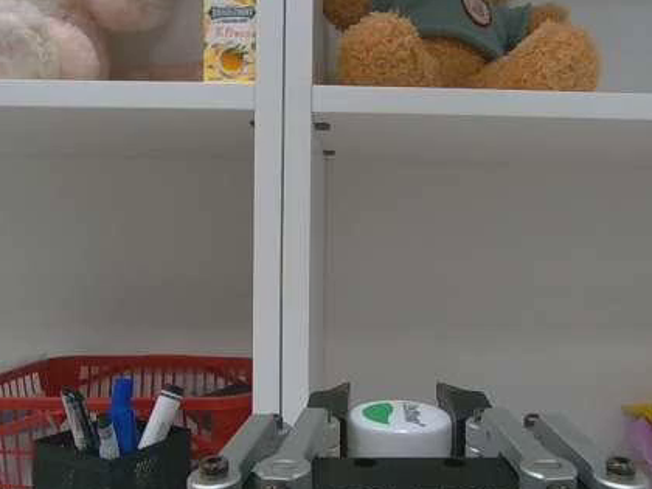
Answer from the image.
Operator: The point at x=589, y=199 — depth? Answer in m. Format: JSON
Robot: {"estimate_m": 0.644}
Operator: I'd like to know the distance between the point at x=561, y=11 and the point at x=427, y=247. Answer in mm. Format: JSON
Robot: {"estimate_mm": 263}
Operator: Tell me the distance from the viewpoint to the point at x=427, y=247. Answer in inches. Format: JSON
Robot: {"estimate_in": 25.7}
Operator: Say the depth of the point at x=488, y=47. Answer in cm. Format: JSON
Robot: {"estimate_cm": 52.4}
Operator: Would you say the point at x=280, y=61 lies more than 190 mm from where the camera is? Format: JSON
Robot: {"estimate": true}
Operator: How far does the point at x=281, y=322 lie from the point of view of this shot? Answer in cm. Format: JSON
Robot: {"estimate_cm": 41.9}
